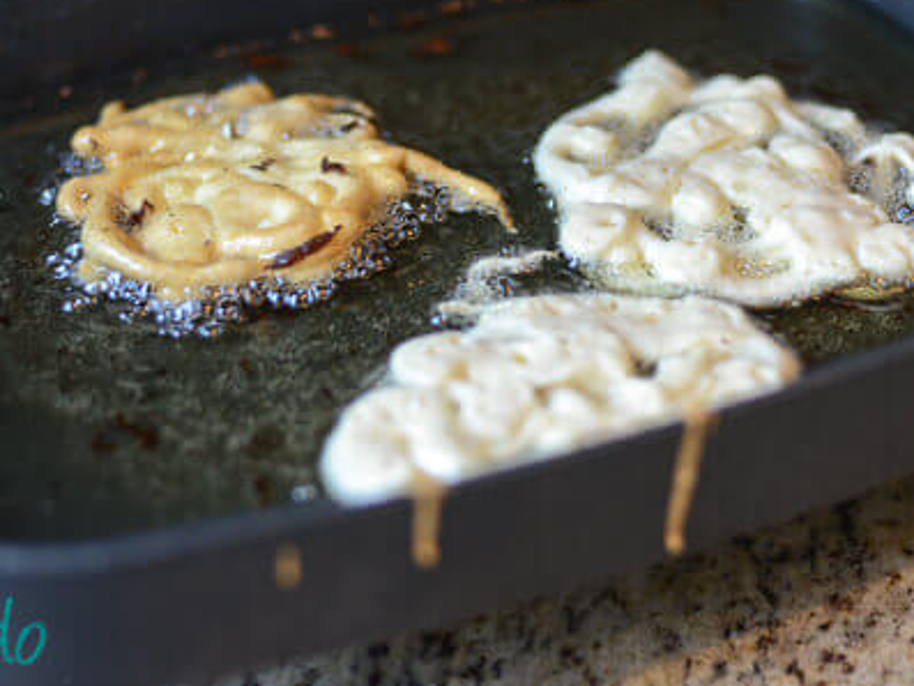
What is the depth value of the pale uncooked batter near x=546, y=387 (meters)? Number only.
0.456
